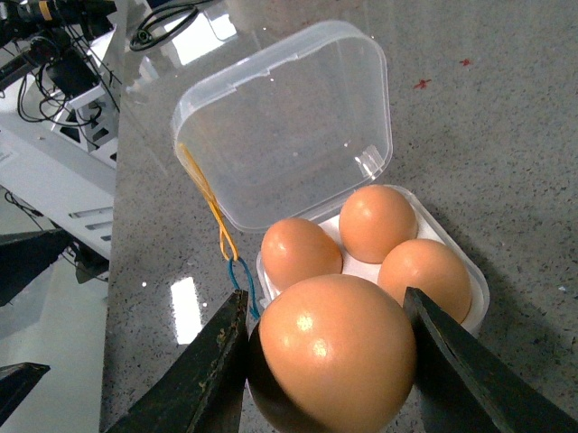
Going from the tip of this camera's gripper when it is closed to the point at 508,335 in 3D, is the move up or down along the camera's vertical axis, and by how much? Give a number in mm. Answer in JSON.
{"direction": "down", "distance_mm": 34}

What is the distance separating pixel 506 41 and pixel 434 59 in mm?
63

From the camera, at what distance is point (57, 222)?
53.20 inches

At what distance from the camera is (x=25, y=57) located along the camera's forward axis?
0.910 meters

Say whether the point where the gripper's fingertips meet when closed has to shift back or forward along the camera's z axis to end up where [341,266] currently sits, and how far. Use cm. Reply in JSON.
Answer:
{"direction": "forward", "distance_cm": 9.8}

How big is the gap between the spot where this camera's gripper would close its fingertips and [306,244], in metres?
0.088

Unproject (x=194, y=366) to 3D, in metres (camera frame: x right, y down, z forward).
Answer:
(-0.018, 0.028, 0.068)

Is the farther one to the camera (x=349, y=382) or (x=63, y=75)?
(x=63, y=75)

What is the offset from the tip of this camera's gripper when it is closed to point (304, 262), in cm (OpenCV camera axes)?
(0.0, -0.1, 8.4)

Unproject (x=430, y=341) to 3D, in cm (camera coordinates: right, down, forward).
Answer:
(3.1, 2.7, 7.9)

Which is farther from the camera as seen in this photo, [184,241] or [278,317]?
[184,241]

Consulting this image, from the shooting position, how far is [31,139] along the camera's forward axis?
1.092 meters

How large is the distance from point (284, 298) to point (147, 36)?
0.896 m

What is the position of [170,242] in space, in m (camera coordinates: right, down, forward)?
(-0.106, 0.019, 0.317)

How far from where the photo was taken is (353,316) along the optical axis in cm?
8.0

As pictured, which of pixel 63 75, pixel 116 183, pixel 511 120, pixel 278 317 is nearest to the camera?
pixel 278 317

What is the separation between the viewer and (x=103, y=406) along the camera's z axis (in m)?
0.231

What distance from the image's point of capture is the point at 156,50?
29.78 inches

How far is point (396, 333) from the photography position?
0.081 metres

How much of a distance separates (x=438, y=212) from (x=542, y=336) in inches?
3.69

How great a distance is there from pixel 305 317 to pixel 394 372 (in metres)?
0.022

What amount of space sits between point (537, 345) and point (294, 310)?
15.0 cm

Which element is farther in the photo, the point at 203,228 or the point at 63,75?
the point at 63,75

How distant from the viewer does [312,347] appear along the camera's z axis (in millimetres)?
78

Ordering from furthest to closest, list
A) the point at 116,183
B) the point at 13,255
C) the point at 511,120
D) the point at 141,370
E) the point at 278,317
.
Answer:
the point at 116,183
the point at 511,120
the point at 141,370
the point at 13,255
the point at 278,317

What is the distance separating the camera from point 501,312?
0.605ft
